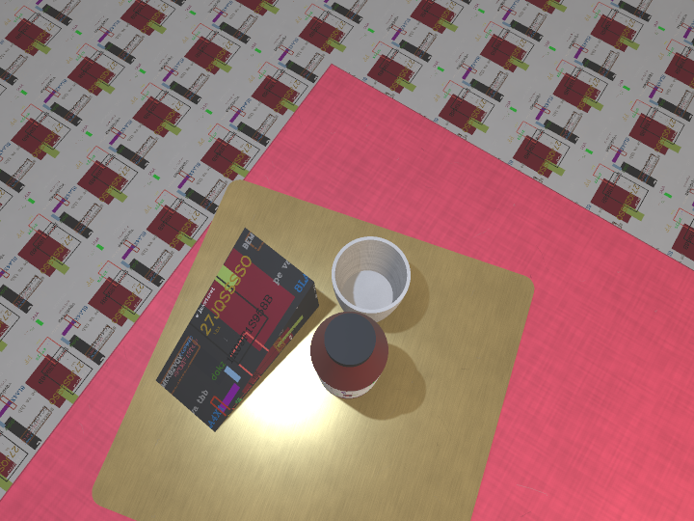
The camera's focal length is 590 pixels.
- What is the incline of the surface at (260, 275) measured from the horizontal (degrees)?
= 33
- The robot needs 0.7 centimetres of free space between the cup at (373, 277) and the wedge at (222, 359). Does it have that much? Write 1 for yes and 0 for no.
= 1
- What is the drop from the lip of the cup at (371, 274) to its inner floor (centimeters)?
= 7.1
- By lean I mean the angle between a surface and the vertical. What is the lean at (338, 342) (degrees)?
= 90
